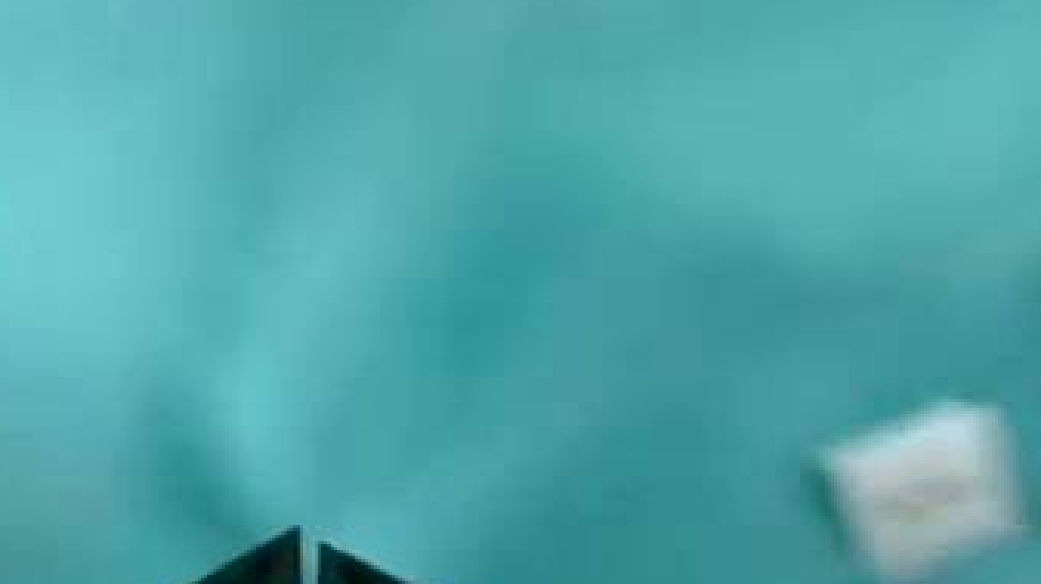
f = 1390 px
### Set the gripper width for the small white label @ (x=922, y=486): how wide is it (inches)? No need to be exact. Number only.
1

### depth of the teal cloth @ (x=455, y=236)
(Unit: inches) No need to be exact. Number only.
7

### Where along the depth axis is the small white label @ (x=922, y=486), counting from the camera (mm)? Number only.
179

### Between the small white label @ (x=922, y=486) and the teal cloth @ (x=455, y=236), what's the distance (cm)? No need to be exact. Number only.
7

